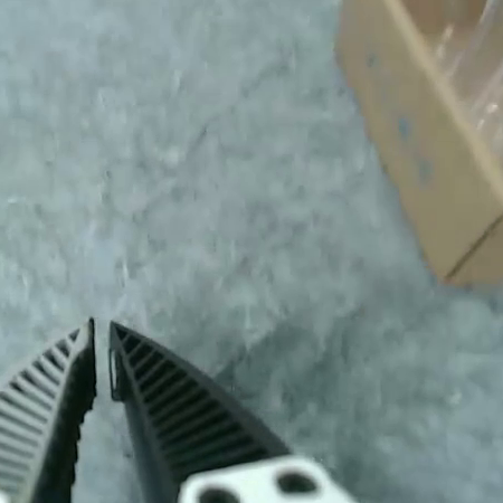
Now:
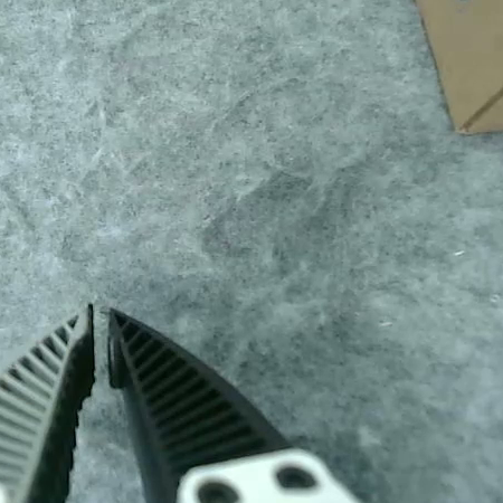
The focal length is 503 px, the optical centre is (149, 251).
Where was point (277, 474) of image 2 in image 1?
on the gripper
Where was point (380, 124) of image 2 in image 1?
[370, 278]
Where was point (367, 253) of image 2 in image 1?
[371, 396]
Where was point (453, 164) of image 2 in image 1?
[440, 314]
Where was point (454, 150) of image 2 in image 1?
[440, 301]
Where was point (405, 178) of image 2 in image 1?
[398, 326]
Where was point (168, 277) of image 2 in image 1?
hidden
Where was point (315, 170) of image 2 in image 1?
[317, 319]
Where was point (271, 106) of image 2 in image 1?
[273, 263]
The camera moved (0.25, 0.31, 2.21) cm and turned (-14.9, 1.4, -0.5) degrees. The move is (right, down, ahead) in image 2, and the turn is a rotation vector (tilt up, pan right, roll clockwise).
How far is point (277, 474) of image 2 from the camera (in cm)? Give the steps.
Same point in image 1: it moves with the camera, so can't triangulate
Depth ≈ 7.5 cm
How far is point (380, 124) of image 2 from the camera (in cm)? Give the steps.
Same point in image 1: (370, 278)
Lens distortion: small
Without the rotation = (370, 278) rotated by (14.9, -1.4, 0.5) degrees = (360, 148)
Shift in y = 148 - 124 = 24 px
Pixels from centre = 148 - 251 = -103 px
Depth = (focal length * move down - pixels from centre * move ahead) / shift = (503 * 0.31 - (-103) * 2.21) / 24 = (155.93 - (-227.63)) / 24 = 383.56 / 24 = 16.0 cm
